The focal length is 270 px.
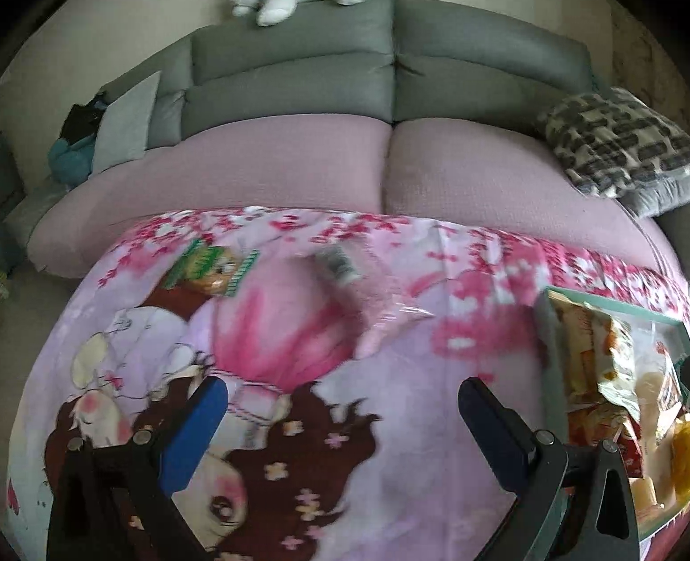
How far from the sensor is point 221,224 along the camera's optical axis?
0.983 ft

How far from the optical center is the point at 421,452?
13.9cm

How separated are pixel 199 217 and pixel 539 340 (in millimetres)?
410

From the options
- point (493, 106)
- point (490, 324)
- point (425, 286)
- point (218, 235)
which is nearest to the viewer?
point (490, 324)

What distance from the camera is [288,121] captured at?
2.104ft

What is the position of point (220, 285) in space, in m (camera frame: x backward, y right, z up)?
(-0.224, -0.109, -0.003)

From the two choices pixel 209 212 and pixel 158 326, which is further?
pixel 209 212

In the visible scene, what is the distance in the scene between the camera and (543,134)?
1.575 feet

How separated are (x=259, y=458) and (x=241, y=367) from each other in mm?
68

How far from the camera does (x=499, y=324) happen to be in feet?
0.642

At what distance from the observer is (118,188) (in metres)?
0.534

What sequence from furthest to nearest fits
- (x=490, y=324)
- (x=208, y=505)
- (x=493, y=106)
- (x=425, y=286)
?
(x=493, y=106), (x=425, y=286), (x=490, y=324), (x=208, y=505)

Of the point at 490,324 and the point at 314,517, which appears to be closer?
the point at 314,517

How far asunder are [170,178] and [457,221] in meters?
0.565

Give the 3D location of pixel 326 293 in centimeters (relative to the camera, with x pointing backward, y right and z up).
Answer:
(-22.4, -1.5, -1.0)

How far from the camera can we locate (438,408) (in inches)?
6.20

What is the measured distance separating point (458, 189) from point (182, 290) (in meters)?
0.367

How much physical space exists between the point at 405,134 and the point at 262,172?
1.269 ft

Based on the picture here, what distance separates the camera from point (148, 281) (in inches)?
9.62

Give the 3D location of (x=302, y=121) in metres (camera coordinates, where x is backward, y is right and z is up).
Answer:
(-0.640, -0.110, 0.430)

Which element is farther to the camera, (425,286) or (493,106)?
(493,106)

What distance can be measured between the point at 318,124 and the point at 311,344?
0.605 m

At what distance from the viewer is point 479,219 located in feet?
1.027
